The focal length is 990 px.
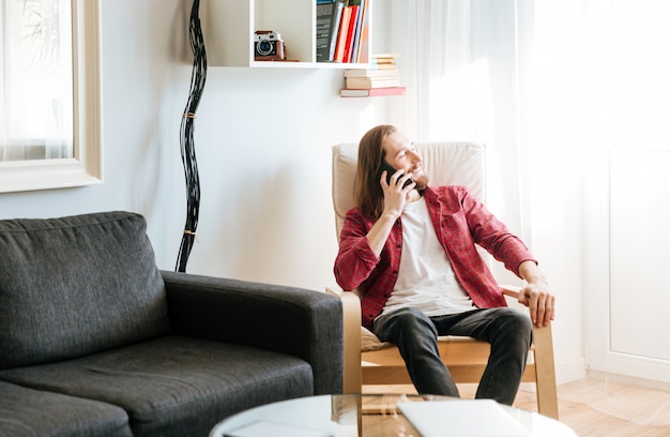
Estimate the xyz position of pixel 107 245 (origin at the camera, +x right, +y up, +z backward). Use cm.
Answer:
(-64, -8, -280)

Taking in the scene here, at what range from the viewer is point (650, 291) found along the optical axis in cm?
381

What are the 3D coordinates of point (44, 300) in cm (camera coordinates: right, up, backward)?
(-75, -21, -256)

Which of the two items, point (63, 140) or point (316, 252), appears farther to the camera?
point (316, 252)

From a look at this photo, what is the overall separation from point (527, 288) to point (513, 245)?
0.80 ft

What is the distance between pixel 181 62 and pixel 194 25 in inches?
5.2

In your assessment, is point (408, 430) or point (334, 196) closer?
point (408, 430)

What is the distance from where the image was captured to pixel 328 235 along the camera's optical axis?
4.03 m

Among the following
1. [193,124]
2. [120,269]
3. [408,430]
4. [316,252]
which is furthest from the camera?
[316,252]

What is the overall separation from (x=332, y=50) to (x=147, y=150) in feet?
2.70

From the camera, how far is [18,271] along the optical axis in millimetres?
2547

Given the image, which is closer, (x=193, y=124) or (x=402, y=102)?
(x=193, y=124)

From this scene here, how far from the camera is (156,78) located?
3264 millimetres

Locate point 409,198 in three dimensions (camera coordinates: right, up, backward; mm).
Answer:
(253, 67, -3375)

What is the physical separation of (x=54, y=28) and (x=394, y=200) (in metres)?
1.18

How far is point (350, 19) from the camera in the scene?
145 inches

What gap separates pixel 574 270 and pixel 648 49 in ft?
3.02

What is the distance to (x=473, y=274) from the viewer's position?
3.26 meters

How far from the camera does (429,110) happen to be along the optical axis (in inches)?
160

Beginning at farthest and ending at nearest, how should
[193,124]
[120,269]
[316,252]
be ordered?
1. [316,252]
2. [193,124]
3. [120,269]

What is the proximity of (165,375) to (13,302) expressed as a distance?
44 centimetres

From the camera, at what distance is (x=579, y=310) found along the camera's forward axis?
4.07m

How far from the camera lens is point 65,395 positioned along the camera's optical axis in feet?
7.47
